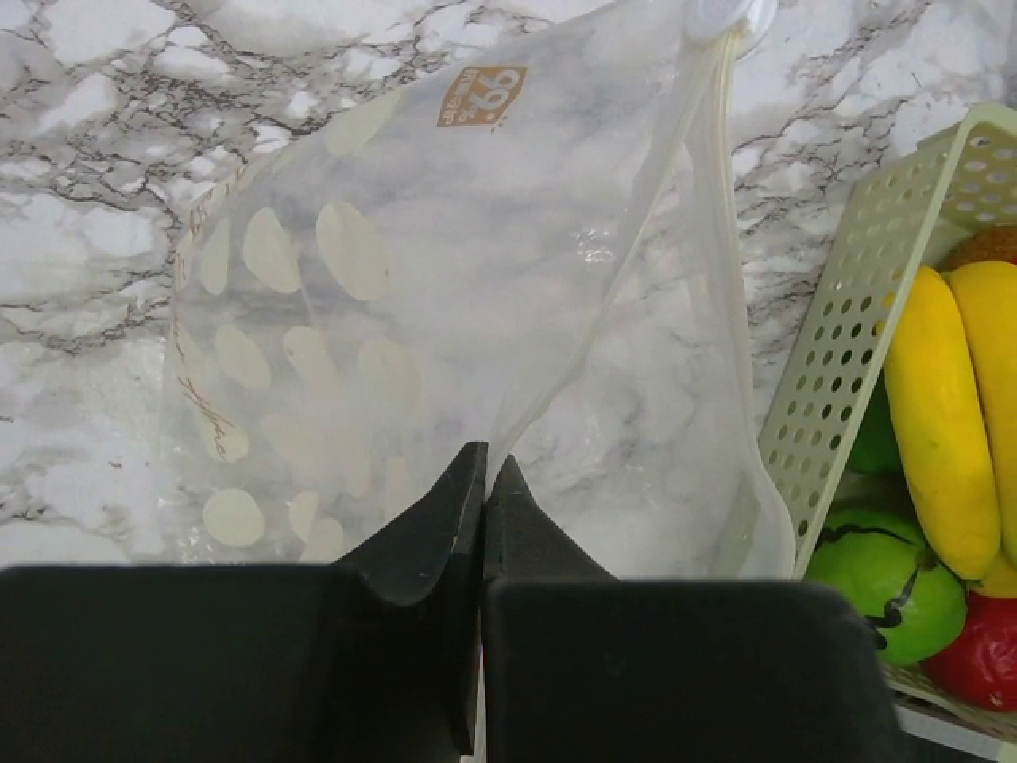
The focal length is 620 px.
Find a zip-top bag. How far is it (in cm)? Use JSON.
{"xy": [447, 302], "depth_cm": 33.0}
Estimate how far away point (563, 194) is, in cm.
33.7
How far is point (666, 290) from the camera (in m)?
0.354
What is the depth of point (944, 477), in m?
0.279
